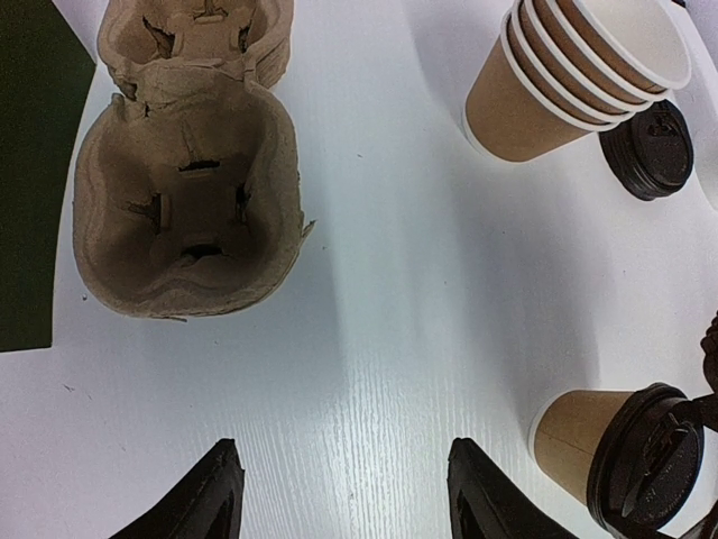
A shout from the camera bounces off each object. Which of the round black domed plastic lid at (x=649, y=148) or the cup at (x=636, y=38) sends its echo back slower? The round black domed plastic lid
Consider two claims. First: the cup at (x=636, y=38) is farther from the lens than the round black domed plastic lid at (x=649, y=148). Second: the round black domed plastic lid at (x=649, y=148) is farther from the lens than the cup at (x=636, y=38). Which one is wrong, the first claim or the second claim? The first claim
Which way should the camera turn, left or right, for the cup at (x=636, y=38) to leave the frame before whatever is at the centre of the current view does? Left
